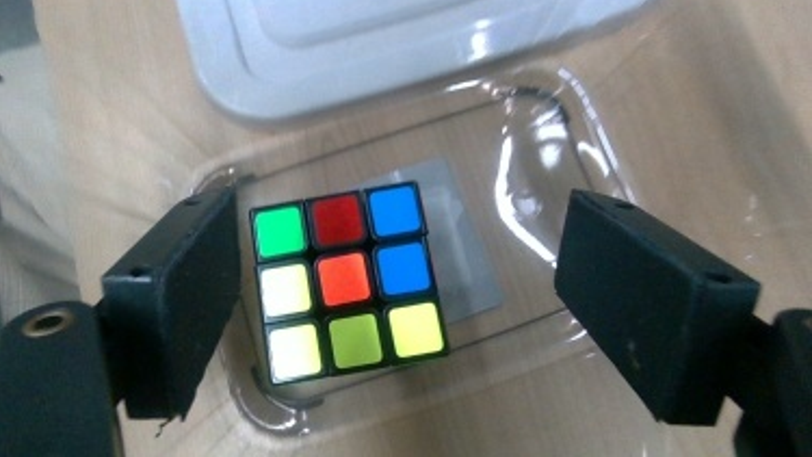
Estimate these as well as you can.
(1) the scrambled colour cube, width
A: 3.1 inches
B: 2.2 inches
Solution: B
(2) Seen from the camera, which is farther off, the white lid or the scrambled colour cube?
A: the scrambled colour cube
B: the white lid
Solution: B
